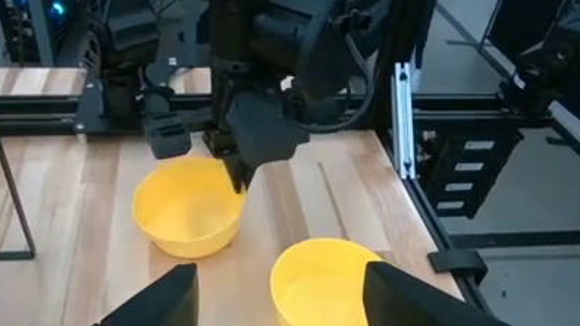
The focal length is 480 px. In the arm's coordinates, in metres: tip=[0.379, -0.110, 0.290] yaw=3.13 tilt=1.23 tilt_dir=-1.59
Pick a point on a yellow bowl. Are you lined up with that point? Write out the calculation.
Yellow bowl: at (188, 204)
Going straight down, the gripper lands: below the image
Offset right in the image ≈ -0.071 m
Offset up in the image ≈ 0.353 m
Image right, in the arm's axes = (cos(yaw), sin(yaw)) = (cos(3.13), sin(3.13)) = (-1.000, 0.012)
Image up, in the arm's axes = (-sin(yaw), cos(yaw)) = (-0.012, -1.000)
Move = offset right × image right + offset up × image up = -0.071 × (-1.000, 0.012) + 0.353 × (-0.012, -1.000) = (0.067, -0.354) m
Goal = tip + move = (0.379, -0.110) + (0.067, -0.354) = (0.446, -0.464) m
Distance to move = √(0.067² + (-0.354)²) = 0.360 m
Lined up (within 0.02 m)? 0.360 ≥ 0.02, so no
